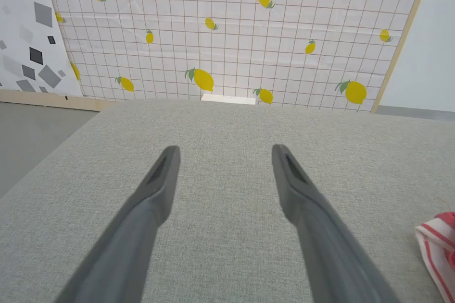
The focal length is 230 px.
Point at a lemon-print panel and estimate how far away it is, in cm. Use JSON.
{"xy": [221, 33], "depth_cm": 84.9}
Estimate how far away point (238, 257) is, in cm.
20.1
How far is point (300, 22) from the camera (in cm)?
79.0
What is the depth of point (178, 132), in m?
0.360
